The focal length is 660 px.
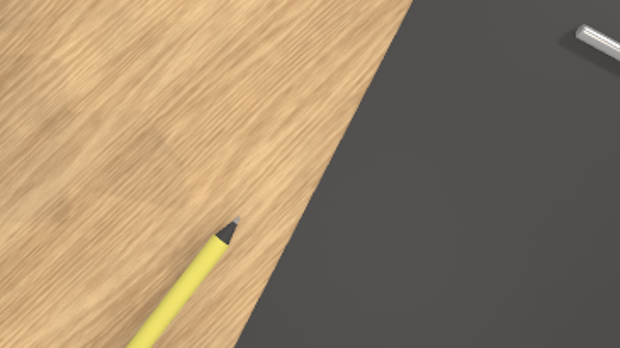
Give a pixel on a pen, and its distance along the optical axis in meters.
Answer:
(152, 330), 0.313 meters

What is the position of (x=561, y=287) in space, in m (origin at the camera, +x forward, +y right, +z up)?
(0.351, 0.127, -0.058)

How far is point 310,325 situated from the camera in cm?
33.3

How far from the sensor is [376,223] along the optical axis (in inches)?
13.28

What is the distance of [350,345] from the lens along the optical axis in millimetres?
336

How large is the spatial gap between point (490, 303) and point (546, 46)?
0.441 ft

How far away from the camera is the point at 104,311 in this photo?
319 millimetres

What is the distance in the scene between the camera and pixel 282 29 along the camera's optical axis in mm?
331

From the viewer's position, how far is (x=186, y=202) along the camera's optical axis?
1.066 ft

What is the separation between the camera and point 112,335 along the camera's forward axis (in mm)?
320

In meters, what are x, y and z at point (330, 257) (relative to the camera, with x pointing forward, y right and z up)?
(0.334, 0.010, -0.042)

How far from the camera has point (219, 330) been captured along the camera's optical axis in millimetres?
328

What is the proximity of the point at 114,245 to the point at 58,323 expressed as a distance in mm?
47
